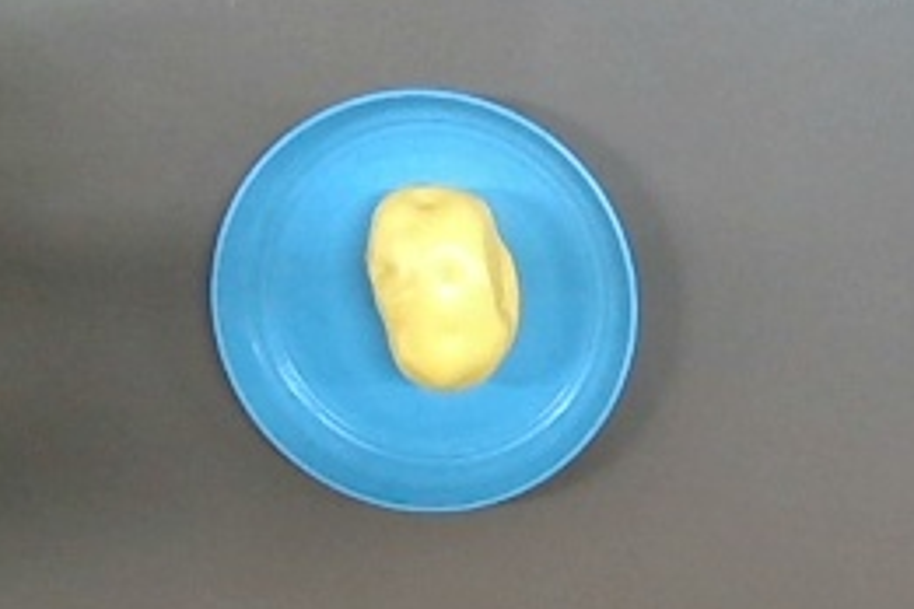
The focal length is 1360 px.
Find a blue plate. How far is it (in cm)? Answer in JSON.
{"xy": [316, 379], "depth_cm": 65.1}
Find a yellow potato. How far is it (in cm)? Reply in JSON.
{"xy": [442, 271], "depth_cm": 59.0}
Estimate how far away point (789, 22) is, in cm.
60.8
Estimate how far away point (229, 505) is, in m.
0.677
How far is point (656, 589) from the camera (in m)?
0.672
